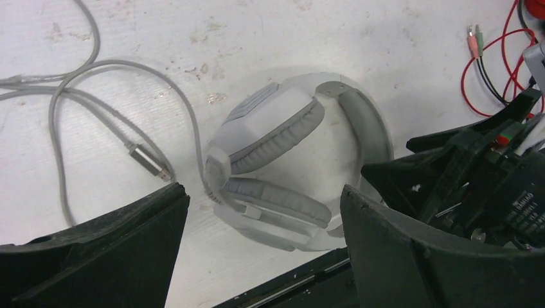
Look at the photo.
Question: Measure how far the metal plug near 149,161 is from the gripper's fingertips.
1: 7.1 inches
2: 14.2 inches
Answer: 1

